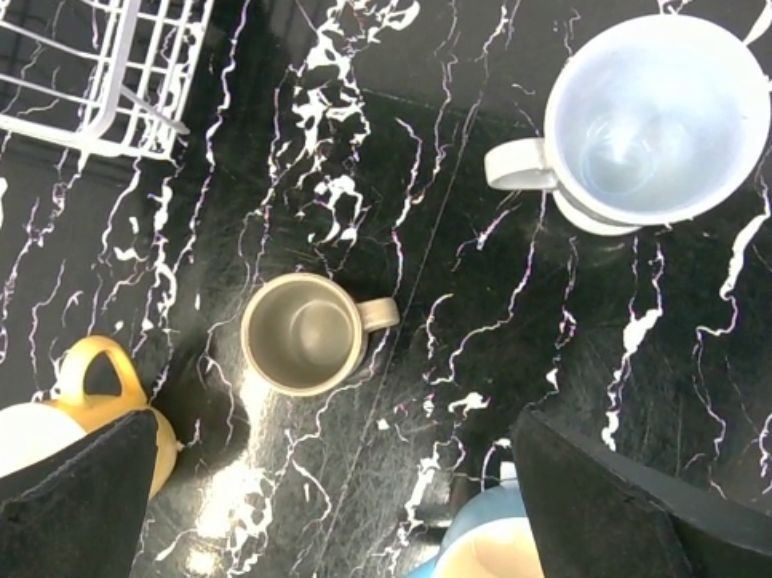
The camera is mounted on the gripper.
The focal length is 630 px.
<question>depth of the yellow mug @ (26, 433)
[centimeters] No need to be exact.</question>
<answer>32 centimeters</answer>
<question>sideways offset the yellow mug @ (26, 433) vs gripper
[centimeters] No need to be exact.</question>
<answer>16 centimeters left</answer>
